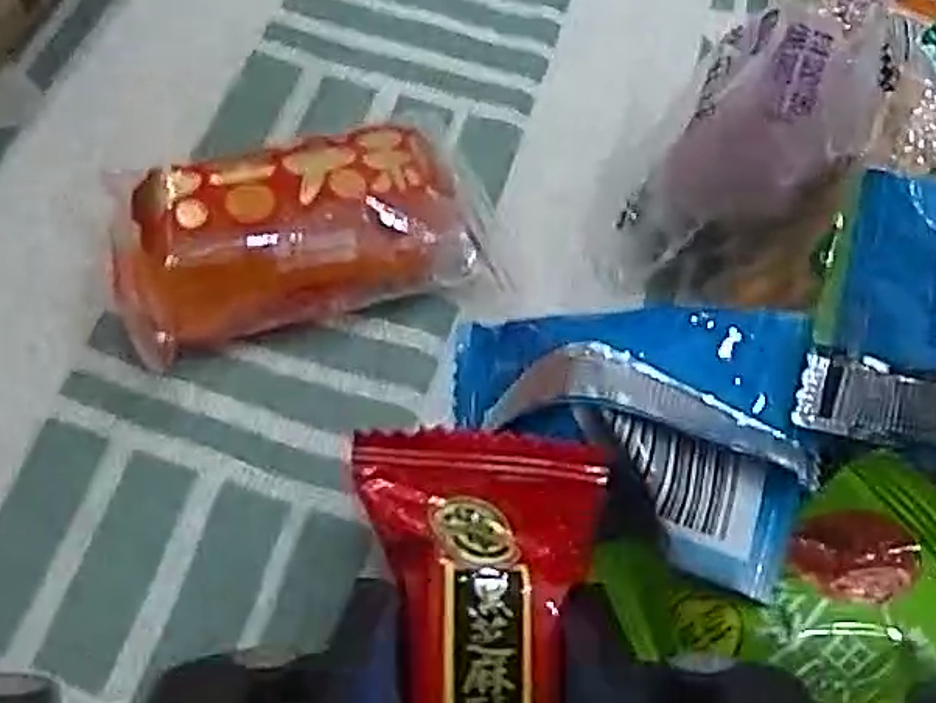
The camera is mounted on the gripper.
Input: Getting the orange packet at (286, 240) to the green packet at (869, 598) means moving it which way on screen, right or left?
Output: Right.
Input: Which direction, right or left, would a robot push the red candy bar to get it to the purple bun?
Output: Right.
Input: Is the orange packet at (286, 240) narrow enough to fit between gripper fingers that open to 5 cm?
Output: Yep.
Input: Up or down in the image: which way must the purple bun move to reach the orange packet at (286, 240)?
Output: Down.
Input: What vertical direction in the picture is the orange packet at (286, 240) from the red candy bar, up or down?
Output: Up.
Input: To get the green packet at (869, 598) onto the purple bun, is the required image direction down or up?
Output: Up.
